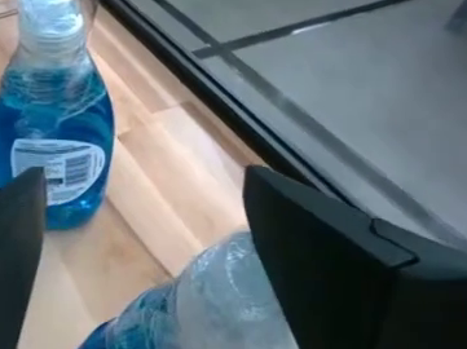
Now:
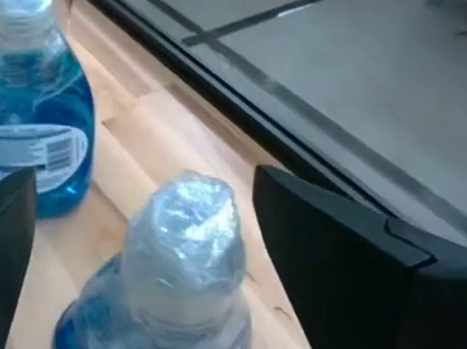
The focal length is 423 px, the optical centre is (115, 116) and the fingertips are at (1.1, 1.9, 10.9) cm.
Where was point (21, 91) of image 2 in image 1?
[46, 107]
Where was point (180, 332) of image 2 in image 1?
out of view
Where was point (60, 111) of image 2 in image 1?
[81, 129]
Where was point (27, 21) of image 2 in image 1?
[58, 41]
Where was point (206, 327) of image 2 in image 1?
out of view
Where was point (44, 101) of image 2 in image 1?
[68, 119]
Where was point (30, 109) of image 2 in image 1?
[53, 125]
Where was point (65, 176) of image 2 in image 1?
[80, 190]
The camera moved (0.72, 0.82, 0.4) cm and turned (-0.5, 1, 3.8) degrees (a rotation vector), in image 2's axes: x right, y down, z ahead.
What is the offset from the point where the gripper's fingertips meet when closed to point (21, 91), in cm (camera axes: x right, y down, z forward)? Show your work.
Same point in image 1: (46, 107)
Lens distortion: small
Corrected for the turn = (46, 107) rotated by (0.5, -1, -3.8) degrees = (38, 108)
Shift in x = 38 − 21 = 17 px
Pixels from centre = 38 − 115 = -77 px
Depth = (focal length × move right − pixels from centre × move ahead) ÷ shift = (423 × 0.72 − (-77) × 0.4) ÷ 17 = (304.56 − (-30.8)) ÷ 17 = 335.36 ÷ 17 = 19.7 cm
Right of the camera = (x − centre x) × depth ÷ focal length = (21 − 115) × 19.7 ÷ 423 = -4.4 cm
Down from the camera = (y − centre y) × depth ÷ focal length = (91 − 116) × 19.7 ÷ 423 = -1.2 cm
From the fingertips = (right, down, depth) − fingertips = (-4.4, -1.2, 19.7) − (1.1, 1.9, 10.9) = (-5.5, -3.1, 8.8) cm
Would the fingertips close on that exact spot? no
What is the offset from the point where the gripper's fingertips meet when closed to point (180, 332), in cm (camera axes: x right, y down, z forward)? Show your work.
Same point in image 1: out of view, so can't triangulate
Estimated depth ≈ 10.0 cm
Right of the camera = (x − centre x) × depth ÷ focal length = (180 − 115) × 10.0 ÷ 423 = 1.5 cm
Down from the camera = (y − centre y) × depth ÷ focal length = (332 − 116) × 10.0 ÷ 423 = 5.1 cm
From the fingertips = (right, down, depth) − fingertips = (1.5, 5.1, 10.0) − (1.1, 1.9, 10.9) = (0.4, 3.2, -0.9) cm
Would the fingertips close on that exact spot? no
